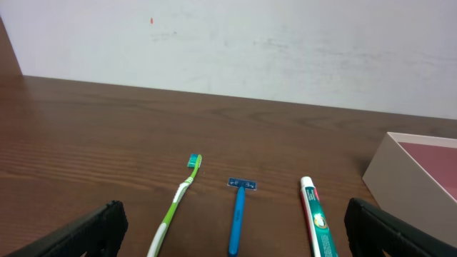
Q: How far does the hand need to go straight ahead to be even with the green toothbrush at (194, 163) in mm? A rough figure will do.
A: 228 mm
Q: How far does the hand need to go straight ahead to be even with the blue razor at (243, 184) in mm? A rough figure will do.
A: 193 mm
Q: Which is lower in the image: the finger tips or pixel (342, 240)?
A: pixel (342, 240)
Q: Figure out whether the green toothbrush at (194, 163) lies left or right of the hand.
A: left
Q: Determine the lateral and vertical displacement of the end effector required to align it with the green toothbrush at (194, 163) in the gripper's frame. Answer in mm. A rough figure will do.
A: left 56 mm, then down 134 mm
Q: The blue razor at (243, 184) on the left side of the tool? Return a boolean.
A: false
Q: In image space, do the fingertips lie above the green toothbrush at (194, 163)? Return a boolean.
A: false
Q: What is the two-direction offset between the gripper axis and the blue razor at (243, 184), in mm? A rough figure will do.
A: right 19 mm, then down 145 mm
